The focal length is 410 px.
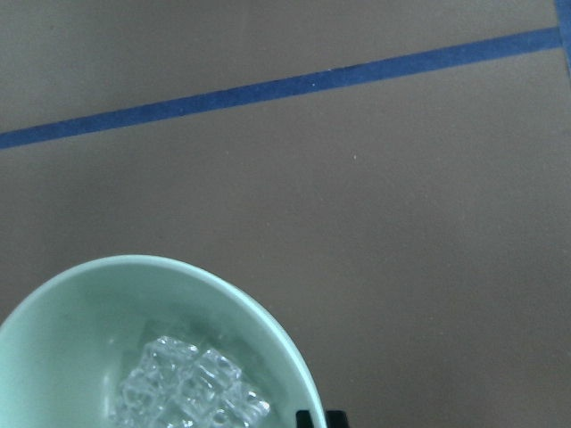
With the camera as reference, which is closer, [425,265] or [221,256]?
[425,265]

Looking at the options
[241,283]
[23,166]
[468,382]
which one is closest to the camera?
[468,382]

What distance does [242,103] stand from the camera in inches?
8.26

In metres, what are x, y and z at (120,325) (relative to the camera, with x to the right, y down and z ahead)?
(-0.076, 0.052, 0.188)

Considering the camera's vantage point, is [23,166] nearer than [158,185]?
No

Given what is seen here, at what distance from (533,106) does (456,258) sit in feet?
0.241

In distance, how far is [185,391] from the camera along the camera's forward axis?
18.5 cm

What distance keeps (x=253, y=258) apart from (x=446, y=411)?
0.105 meters

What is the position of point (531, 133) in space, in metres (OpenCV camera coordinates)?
(0.105, -0.034, 0.176)

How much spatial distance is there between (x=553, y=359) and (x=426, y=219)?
2.89 inches

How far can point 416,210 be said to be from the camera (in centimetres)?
18.3

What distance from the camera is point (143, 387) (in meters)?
0.190

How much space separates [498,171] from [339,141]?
0.070 metres

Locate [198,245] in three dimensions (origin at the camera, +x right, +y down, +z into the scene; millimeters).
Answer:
(-44, 16, 205)

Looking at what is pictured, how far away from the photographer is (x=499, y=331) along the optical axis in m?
0.169

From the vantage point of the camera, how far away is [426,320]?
0.176 m

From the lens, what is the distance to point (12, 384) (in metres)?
0.176

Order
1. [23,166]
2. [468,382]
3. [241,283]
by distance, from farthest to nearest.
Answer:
1. [23,166]
2. [241,283]
3. [468,382]

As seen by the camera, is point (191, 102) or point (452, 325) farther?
point (191, 102)

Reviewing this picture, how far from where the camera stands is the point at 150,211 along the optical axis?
0.701 feet

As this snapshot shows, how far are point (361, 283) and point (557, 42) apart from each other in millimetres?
135

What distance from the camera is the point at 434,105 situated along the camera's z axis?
187 millimetres

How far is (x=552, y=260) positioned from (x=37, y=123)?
272 millimetres
